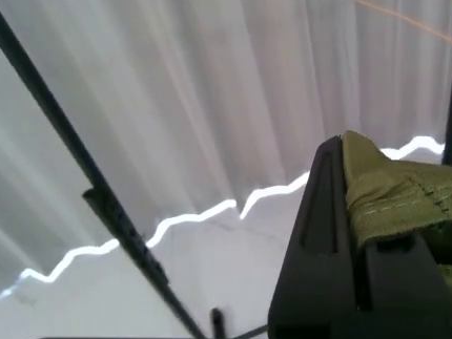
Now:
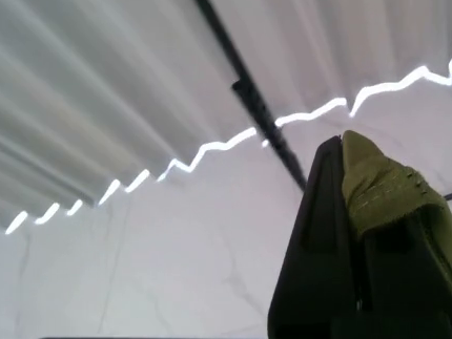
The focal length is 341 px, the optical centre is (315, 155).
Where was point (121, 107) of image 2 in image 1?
out of view
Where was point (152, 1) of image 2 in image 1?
[26, 97]
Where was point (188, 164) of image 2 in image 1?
[47, 274]
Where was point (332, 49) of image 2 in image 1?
[222, 154]
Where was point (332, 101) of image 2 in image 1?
[223, 203]
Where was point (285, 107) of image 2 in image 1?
[172, 207]
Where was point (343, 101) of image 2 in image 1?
[233, 203]
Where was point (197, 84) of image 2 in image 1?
[70, 182]
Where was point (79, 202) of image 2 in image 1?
out of view
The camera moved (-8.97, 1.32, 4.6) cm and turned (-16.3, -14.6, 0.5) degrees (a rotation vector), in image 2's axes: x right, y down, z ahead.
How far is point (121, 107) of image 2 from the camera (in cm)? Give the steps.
Same point in image 1: out of view, so can't triangulate
Depth by eye ≈ 131.8 cm
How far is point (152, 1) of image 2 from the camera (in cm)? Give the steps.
Same point in image 1: (26, 97)
Lens distortion: too large to triangulate
Depth by eye ≈ 105.8 cm
